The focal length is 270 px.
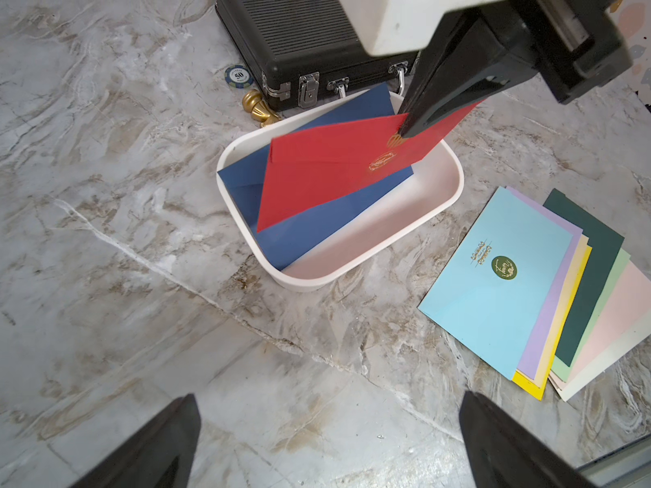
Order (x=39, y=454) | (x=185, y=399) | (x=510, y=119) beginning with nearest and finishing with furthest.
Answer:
(x=185, y=399) → (x=39, y=454) → (x=510, y=119)

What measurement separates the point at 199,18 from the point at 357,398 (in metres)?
0.522

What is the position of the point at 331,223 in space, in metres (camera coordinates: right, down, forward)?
(0.007, -0.021, 0.306)

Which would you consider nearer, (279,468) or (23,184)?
(279,468)

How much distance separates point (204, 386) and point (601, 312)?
46.5cm

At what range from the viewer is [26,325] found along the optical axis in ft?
0.785

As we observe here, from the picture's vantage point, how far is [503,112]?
1.482 ft

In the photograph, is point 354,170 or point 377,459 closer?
point 354,170

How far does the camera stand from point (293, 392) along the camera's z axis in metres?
0.251

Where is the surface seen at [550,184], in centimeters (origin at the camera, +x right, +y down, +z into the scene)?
(33.7, -8.2, 40.6)

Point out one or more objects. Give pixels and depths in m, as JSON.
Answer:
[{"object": "gold chess knight", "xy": [259, 111], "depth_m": 0.348}, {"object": "black briefcase", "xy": [302, 37], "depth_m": 0.339}, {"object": "navy envelope", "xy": [308, 241], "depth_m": 0.300}, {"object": "light blue envelope", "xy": [493, 296], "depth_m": 0.317}, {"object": "red envelope", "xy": [324, 181], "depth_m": 0.209}, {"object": "poker chip", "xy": [239, 77], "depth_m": 0.383}]

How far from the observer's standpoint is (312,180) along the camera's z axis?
200 millimetres

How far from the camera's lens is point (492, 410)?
79 mm

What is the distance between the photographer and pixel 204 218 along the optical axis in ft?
0.989

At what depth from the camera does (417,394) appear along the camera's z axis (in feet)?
0.876

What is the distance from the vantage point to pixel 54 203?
0.283 meters

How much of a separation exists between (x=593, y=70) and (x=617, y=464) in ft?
1.234

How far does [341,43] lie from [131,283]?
348 mm
